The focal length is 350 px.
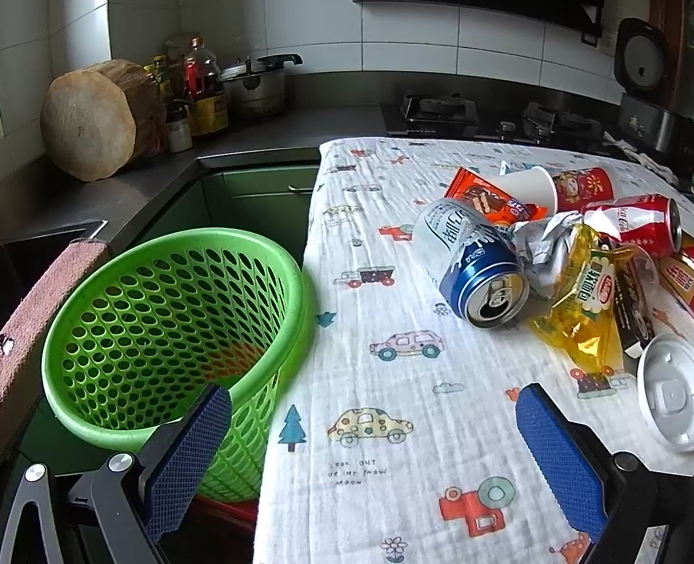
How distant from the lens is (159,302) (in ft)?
1.309

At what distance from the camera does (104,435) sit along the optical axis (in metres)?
0.180

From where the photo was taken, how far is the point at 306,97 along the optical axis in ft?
3.611

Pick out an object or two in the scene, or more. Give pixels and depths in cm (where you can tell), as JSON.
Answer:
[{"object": "blue can", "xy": [471, 269], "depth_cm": 23.5}, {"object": "green basket", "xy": [164, 318], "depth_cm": 40.9}, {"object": "lid", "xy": [675, 393]}, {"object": "brown cloth", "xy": [10, 358]}]

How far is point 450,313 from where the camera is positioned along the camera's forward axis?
280 millimetres

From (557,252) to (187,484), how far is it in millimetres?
316

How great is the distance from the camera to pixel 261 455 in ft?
1.000

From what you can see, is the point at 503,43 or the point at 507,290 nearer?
the point at 507,290

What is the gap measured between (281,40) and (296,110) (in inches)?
10.90

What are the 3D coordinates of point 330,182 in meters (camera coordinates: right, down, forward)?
(-0.025, -0.146, 0.507)

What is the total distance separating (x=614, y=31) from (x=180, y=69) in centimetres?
147.1

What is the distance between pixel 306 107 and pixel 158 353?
98.0cm

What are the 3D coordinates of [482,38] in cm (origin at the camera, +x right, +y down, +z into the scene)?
(44.5, -84.4, 94.2)

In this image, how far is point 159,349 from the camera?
1.355ft

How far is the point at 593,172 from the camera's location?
0.336 metres

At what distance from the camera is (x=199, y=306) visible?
42.5cm

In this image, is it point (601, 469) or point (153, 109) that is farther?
point (153, 109)

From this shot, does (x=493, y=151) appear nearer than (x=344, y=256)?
No
